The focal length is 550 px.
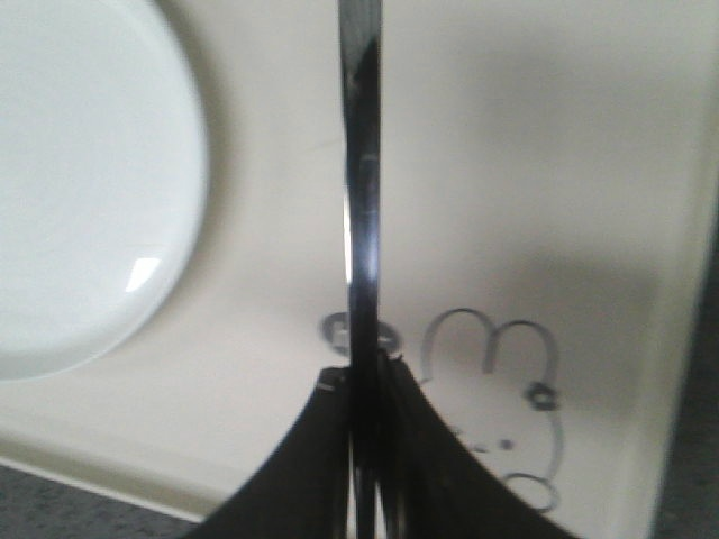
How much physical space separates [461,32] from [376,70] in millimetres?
142

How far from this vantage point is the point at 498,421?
21.3cm

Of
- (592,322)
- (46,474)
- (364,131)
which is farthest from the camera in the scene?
(46,474)

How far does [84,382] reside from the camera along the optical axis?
23.3cm

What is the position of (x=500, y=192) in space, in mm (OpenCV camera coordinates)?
(55, -24, 209)

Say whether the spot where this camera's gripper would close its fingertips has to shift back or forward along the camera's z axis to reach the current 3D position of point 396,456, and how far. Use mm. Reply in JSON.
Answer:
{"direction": "back", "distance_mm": 33}

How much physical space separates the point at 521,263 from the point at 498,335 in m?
0.029

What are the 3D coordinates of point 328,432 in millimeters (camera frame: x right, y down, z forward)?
(-4, 27, 85)

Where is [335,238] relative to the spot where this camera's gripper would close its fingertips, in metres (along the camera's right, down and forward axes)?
(-0.011, -0.039, 0.100)

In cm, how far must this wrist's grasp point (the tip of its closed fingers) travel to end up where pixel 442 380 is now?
10.4

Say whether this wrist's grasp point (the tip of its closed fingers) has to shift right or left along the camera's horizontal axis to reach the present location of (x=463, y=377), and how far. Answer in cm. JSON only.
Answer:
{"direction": "right", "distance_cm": 3.8}

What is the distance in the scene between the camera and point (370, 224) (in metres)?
0.091

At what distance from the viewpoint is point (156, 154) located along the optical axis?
0.219m

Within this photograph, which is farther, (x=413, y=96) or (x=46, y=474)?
(x=46, y=474)

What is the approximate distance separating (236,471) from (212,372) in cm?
4.1

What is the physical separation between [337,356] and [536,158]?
107 millimetres

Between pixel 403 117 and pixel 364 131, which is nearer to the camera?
pixel 364 131

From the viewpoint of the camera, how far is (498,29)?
206 millimetres

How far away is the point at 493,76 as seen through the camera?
207 millimetres

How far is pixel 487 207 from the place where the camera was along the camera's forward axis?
0.210 meters

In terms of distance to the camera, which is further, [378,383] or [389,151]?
[389,151]

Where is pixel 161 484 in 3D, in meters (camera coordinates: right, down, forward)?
(-0.080, 0.094, 0.230)

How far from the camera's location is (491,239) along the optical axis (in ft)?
0.691

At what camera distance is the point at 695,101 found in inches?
7.84

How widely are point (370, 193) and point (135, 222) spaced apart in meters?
0.161

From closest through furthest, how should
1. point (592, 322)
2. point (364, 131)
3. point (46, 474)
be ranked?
1. point (364, 131)
2. point (592, 322)
3. point (46, 474)

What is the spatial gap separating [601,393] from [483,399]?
0.142 ft
